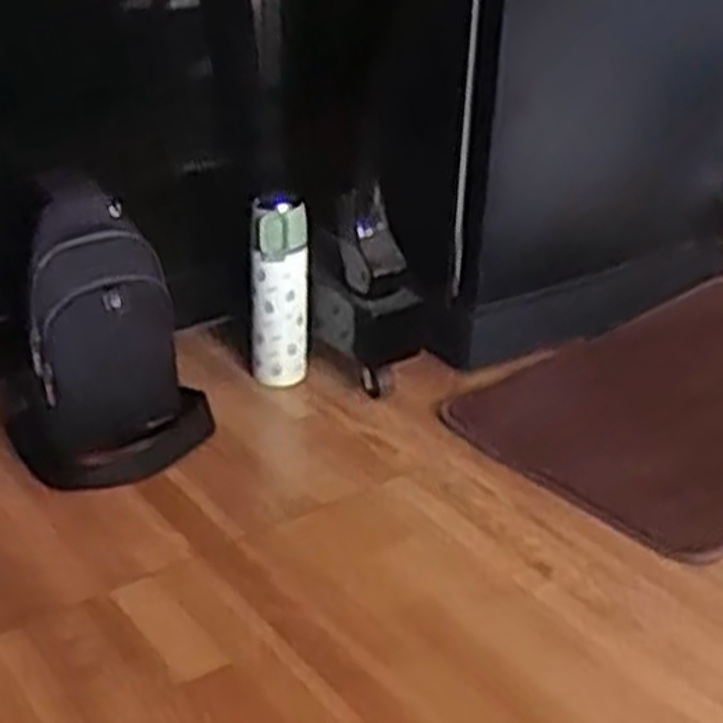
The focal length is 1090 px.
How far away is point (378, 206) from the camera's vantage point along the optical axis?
1.22 metres

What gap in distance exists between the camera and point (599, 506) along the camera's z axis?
3.623ft

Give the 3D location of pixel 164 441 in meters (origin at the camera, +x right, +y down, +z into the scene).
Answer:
(-0.222, 0.090, 1.221)

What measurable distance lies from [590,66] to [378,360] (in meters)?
0.41

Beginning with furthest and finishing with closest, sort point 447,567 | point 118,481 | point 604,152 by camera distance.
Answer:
point 604,152
point 118,481
point 447,567

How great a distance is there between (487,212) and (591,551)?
45.7 centimetres

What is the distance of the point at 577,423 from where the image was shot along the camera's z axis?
1214 mm

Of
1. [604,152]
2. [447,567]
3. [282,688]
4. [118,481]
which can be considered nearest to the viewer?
[282,688]

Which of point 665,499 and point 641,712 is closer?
point 641,712

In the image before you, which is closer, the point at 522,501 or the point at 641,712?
the point at 641,712

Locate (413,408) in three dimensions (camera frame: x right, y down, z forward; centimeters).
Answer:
(6.3, 5.7, 132.3)

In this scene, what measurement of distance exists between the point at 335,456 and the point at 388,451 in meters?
0.07

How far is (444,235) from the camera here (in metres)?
1.28

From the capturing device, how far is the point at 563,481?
1.13 meters

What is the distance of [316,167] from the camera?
4.049ft

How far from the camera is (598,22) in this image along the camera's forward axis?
4.153 feet

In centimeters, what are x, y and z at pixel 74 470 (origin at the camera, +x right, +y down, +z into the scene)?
(-31.9, 12.1, 119.5)

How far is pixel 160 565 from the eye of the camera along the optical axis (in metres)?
1.04

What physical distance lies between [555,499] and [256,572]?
31.4 cm

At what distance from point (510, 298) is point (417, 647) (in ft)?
1.65

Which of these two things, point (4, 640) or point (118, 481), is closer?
point (4, 640)

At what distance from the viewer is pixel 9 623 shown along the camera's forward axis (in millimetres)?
978

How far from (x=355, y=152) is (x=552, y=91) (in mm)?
257
